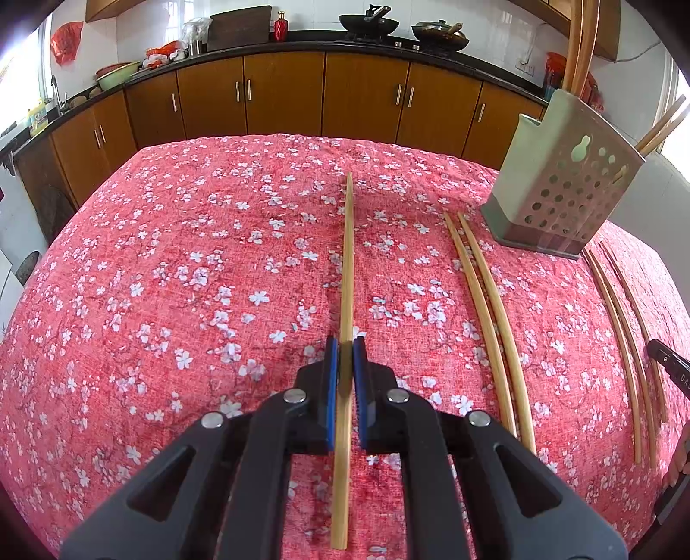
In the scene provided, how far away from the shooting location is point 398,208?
212 mm

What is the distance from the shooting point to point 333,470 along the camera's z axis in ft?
0.30

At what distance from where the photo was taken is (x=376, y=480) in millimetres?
91

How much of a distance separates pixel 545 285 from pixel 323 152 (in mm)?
257

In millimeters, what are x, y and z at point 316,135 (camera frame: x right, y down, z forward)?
(-137, -731, 1181)

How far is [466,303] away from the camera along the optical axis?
6.13 inches

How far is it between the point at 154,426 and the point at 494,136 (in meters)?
1.61

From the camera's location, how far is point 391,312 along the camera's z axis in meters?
0.15

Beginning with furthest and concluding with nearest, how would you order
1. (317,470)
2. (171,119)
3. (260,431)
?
(171,119)
(317,470)
(260,431)

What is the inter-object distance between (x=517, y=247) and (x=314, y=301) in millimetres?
183

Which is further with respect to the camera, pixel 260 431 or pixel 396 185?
pixel 396 185

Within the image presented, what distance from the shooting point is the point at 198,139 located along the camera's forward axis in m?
0.29

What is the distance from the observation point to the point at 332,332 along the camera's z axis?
136mm

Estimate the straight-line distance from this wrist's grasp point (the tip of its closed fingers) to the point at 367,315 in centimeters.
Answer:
2.5

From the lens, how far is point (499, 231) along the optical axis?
0.20 m

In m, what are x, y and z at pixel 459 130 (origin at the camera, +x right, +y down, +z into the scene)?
(0.597, -0.779, 1.117)

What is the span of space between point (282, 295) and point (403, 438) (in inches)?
4.13

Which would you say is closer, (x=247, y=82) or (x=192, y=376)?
(x=192, y=376)

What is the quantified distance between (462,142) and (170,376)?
150.3cm

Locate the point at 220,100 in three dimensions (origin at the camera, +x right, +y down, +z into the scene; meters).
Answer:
(-0.610, -0.893, 0.975)

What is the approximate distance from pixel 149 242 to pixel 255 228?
0.292 ft

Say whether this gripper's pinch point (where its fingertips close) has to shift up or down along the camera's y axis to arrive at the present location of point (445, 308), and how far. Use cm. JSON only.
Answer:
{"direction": "up", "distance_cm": 1.9}

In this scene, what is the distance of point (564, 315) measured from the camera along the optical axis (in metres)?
0.15

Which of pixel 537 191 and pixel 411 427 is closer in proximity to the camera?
pixel 411 427

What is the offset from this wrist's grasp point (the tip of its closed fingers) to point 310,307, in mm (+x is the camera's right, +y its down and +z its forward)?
(-18, -20, 14)

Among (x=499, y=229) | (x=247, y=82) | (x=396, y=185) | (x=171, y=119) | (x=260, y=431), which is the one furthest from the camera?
(x=171, y=119)

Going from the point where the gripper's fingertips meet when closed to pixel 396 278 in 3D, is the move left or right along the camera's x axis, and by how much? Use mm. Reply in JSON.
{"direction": "right", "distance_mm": 33}
